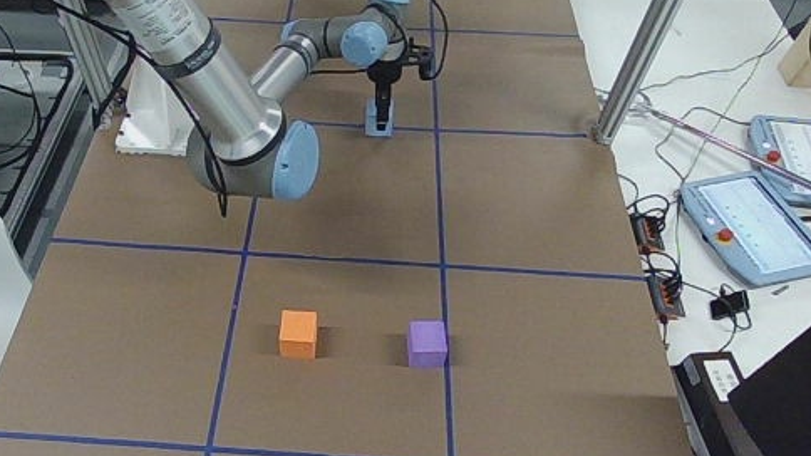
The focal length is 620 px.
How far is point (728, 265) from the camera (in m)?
1.341
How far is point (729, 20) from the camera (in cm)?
189.3
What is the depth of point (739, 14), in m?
1.919
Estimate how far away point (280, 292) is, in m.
1.194
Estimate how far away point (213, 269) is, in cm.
122.7
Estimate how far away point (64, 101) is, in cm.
258.2
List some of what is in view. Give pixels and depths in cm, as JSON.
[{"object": "black monitor", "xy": [805, 409], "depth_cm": 86.6}, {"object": "orange circuit board", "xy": [666, 290], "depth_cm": 127.7}]
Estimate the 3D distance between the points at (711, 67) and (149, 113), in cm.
155.9
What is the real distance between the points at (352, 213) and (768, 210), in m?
0.958
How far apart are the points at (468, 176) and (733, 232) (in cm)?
59.5
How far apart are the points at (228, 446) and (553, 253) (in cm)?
73.8
